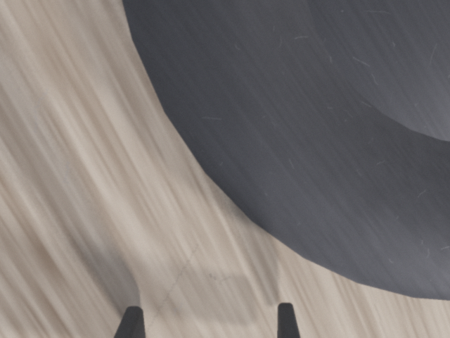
Looking through the camera, pixel (162, 263) is about 13.1 cm away.
Along the tool axis, pixel (300, 24) sits beyond the tool tip by 0.8 cm.
Measured against the claw, pixel (162, 263) lies left.
For the fingers to line up with pixel (422, 180), the hand should shift 5.6 cm to the right.
